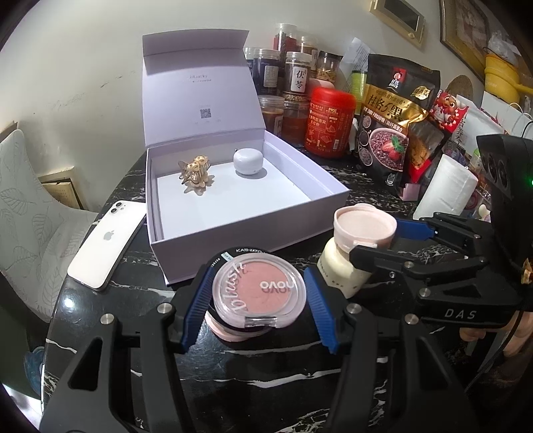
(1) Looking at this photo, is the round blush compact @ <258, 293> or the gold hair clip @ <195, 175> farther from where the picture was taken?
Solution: the gold hair clip
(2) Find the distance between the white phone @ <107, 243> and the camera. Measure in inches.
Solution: 7.8 in
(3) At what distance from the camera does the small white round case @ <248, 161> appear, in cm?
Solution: 32.0 cm
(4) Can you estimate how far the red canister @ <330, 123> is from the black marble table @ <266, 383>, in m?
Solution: 0.435 m
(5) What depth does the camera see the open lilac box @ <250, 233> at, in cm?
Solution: 19.2 cm
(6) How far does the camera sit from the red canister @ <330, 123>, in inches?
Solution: 14.9 in
